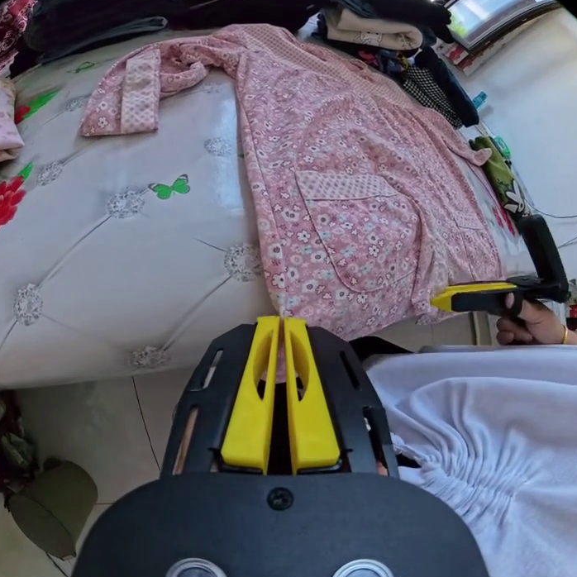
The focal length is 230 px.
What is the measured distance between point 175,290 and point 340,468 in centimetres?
17.4

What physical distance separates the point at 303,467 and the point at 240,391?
0.111ft

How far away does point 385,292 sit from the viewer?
25.7 cm

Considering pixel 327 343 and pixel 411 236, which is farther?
pixel 411 236

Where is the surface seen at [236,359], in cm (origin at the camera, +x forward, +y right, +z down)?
(8.9, -2.1, 2.8)

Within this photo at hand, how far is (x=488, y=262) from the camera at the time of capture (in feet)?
1.362

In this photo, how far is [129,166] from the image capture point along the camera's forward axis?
19.5cm

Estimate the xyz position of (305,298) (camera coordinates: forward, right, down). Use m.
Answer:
(0.215, 0.016, 0.009)

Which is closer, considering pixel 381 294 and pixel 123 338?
pixel 123 338

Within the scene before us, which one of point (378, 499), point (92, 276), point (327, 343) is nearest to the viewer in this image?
point (378, 499)

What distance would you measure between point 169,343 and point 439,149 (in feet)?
2.288

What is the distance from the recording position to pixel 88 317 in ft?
0.485

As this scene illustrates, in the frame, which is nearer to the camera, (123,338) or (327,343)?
(327,343)

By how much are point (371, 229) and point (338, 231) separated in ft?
0.150

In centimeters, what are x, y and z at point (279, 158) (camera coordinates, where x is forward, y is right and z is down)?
(25.0, -1.0, -15.1)

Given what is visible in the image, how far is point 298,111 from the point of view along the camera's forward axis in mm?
300

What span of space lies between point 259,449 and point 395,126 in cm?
54.9

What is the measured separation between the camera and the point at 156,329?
0.172 metres

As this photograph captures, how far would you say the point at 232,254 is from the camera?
20.3cm

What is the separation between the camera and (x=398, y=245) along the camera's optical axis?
0.264 metres

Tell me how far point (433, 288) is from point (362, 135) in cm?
26.6

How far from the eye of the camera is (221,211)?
212 mm

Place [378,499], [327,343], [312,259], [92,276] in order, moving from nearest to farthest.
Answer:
[378,499] < [327,343] < [92,276] < [312,259]
